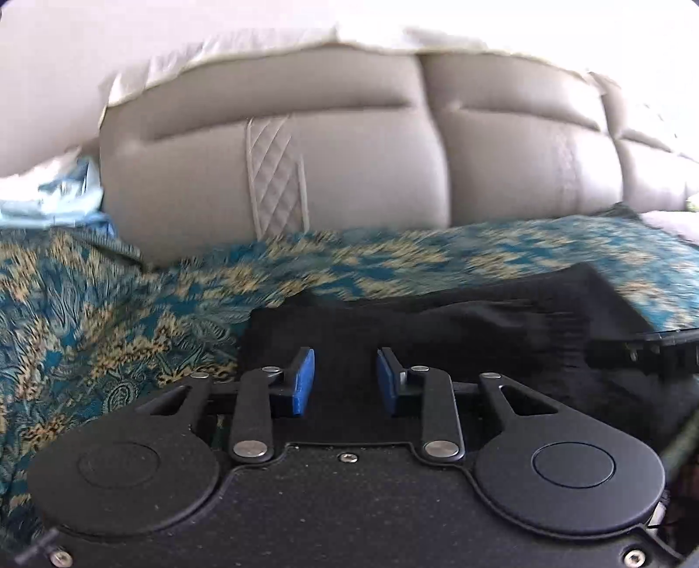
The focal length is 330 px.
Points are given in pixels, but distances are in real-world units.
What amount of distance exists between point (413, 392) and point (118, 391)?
26.8 centimetres

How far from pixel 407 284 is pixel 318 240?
0.229 metres

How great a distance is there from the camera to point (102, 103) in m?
0.474

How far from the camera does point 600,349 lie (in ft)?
0.715

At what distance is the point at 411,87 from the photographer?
0.602m

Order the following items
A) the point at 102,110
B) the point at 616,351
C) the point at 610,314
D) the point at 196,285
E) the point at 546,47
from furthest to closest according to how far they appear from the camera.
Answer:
the point at 546,47 > the point at 102,110 > the point at 196,285 > the point at 610,314 > the point at 616,351

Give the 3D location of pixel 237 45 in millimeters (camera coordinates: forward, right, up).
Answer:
(495, -224, 450)

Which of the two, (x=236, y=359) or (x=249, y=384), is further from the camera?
(x=236, y=359)

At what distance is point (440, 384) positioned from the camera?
0.091 m

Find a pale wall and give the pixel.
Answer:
(66,53)

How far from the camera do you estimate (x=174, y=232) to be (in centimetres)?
50.9

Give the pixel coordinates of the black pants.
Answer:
(437,323)

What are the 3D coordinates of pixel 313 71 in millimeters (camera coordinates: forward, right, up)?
(540, -73, 392)

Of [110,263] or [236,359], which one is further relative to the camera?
[110,263]

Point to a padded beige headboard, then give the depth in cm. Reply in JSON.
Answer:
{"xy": [341, 166], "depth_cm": 55.1}

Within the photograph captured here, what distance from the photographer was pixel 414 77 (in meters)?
0.604

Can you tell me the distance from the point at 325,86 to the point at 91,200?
505 mm

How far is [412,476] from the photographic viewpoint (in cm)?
5.3

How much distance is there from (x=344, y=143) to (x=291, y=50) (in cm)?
23.1

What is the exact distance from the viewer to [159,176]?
0.497 meters
